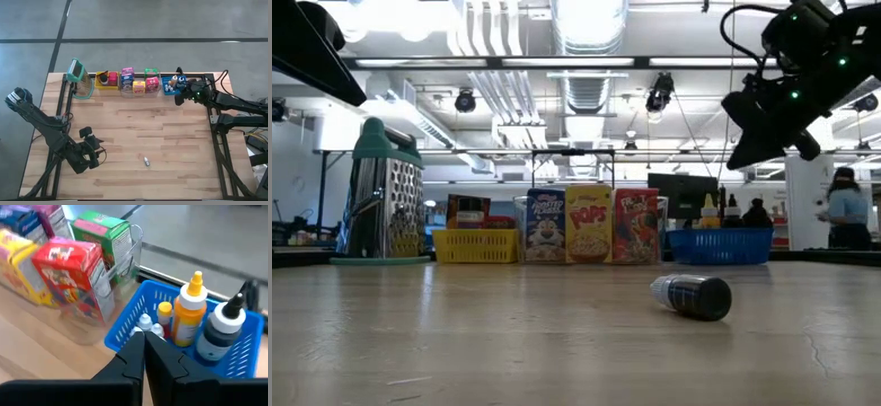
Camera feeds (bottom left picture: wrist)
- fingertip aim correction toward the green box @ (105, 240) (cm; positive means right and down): -4.0, -5.3
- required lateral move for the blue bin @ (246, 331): right
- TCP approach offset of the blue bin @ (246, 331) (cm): 11.8
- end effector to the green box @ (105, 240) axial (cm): 15.2
